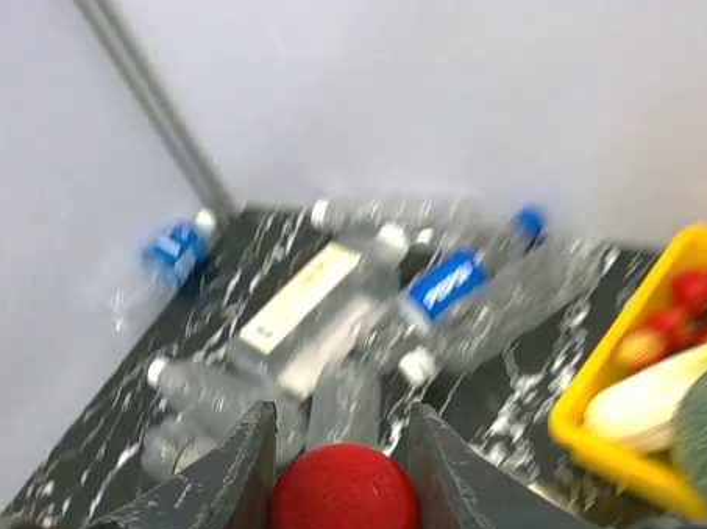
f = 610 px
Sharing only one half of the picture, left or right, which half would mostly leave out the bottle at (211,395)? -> right
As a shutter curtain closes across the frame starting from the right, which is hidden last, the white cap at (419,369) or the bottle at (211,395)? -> the bottle
